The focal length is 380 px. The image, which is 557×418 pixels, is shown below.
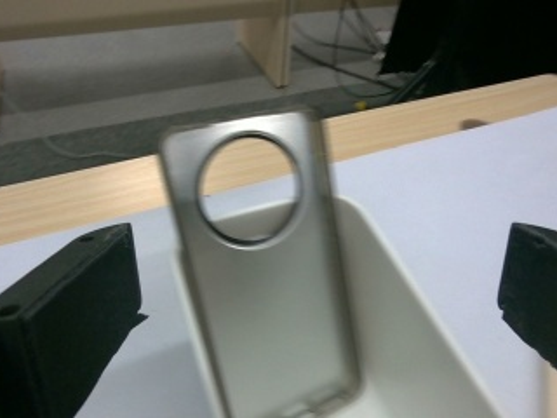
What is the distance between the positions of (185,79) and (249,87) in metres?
0.314

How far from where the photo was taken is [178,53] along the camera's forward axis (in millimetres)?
1994

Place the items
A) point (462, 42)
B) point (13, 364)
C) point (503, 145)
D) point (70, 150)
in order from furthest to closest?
1. point (70, 150)
2. point (462, 42)
3. point (503, 145)
4. point (13, 364)

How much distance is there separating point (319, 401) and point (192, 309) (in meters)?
0.097

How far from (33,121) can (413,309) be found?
5.782 feet

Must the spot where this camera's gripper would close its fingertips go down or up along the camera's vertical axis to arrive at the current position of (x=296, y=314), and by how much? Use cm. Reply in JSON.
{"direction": "down", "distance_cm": 4.7}

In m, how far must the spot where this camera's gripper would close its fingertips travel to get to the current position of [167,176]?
0.080

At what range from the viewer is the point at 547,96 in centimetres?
52.8

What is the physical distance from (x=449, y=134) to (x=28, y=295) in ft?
1.423

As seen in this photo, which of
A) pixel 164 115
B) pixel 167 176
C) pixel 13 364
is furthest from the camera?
pixel 164 115

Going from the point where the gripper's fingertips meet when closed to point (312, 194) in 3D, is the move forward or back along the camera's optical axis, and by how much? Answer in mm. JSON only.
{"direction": "forward", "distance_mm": 77}

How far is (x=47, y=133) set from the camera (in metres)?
1.477

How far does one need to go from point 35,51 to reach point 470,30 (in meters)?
2.013

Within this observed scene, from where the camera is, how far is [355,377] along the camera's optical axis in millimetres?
214

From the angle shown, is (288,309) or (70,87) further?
(70,87)

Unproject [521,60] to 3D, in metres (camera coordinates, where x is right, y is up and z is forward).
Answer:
(0.772, 0.473, 1.171)

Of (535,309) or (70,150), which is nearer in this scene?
(535,309)

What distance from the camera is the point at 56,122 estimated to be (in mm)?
1526

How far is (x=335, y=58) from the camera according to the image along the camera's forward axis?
1992 millimetres

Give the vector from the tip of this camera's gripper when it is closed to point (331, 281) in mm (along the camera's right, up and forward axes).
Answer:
(16, -31, 88)

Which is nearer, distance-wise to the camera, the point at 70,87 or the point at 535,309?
the point at 535,309

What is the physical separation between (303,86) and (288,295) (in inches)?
68.50

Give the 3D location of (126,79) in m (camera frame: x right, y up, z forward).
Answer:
(-0.712, 0.608, 1.783)

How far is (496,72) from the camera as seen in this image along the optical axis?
125.2 centimetres

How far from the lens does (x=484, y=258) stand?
0.297 metres

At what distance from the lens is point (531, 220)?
0.329 m

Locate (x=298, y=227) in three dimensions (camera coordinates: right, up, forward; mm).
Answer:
(10, -9, 191)
